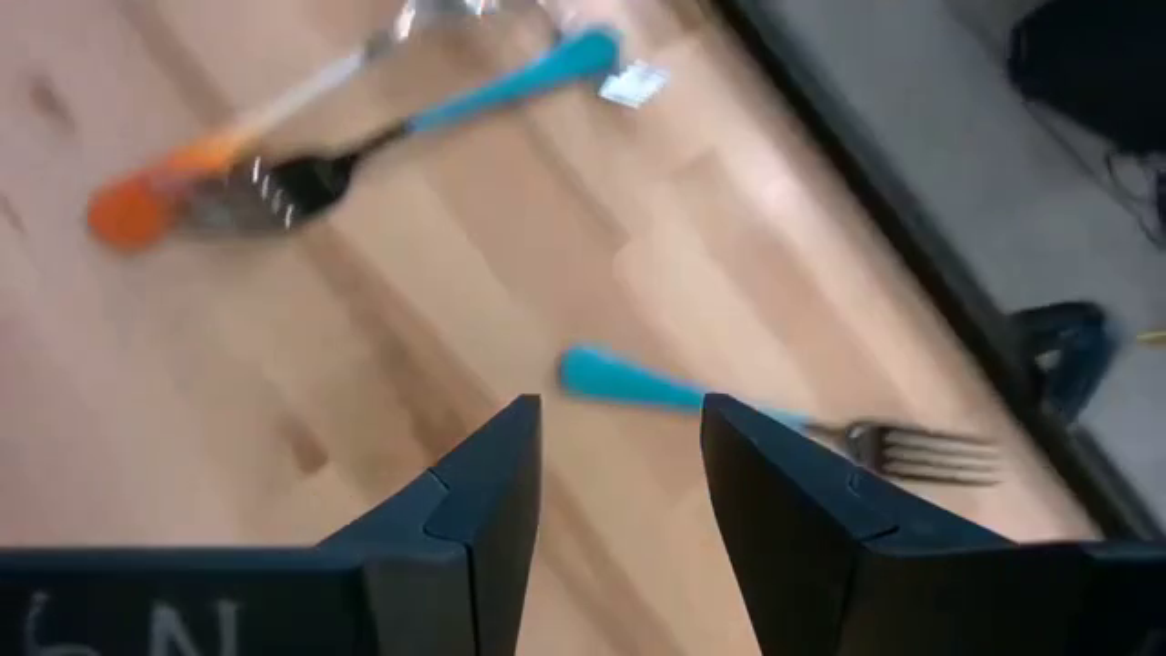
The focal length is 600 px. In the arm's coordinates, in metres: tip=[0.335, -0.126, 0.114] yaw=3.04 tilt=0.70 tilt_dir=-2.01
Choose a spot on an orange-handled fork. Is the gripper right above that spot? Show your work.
Orange-handled fork: pixel (133, 214)
Where the gripper would land: (519, 463)
Error right in the picture ≈ -0.133 m
Error up in the picture ≈ 0.077 m
Picture right, in the arm's axes = (cos(yaw), sin(yaw)) = (cos(3.04), sin(3.04)) = (-0.995, 0.101)
Picture up, in the arm's axes = (-sin(yaw), cos(yaw)) = (-0.101, -0.995)
Move = error right · picture right + error up · picture up = -0.133 · (-0.995, 0.101) + 0.077 · (-0.101, -0.995) = (0.125, -0.090) m
Target = tip + move = (0.335, -0.126) + (0.125, -0.090) = (0.460, -0.216) m
Length of the move = √(0.125² + (-0.090)²) = 0.154 m
Lined up (within 0.02 m)? 0.154 ≥ 0.02, so no
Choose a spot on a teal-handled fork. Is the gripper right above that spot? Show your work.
Teal-handled fork: pixel (629, 379)
Where the gripper would land: (519, 463)
Error right in the picture ≈ 0.044 m
Error up in the picture ≈ 0.034 m
Picture right, in the arm's axes = (cos(yaw), sin(yaw)) = (cos(3.04), sin(3.04)) = (-0.995, 0.101)
Picture up, in the arm's axes = (-sin(yaw), cos(yaw)) = (-0.101, -0.995)
Move = error right · picture right + error up · picture up = 0.044 · (-0.995, 0.101) + 0.034 · (-0.101, -0.995) = (-0.047, -0.029) m
Target = tip + move = (0.335, -0.126) + (-0.047, -0.029) = (0.288, -0.155) m
Length of the move = √((-0.047)² + (-0.029)²) = 0.055 m
Lined up (within 0.02 m)? 0.055 ≥ 0.02, so no
